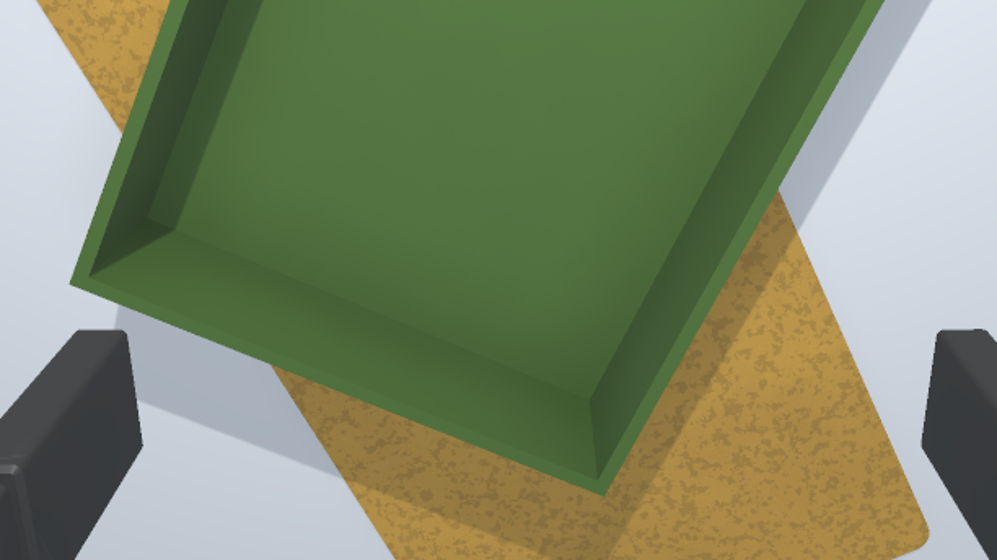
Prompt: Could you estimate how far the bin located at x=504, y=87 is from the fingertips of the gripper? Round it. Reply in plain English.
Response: Roughly 28 cm.

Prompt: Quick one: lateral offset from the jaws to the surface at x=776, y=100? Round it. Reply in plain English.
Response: It comes to 8 cm to the right.

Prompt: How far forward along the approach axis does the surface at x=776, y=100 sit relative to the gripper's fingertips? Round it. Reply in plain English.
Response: Approx. 26 cm.

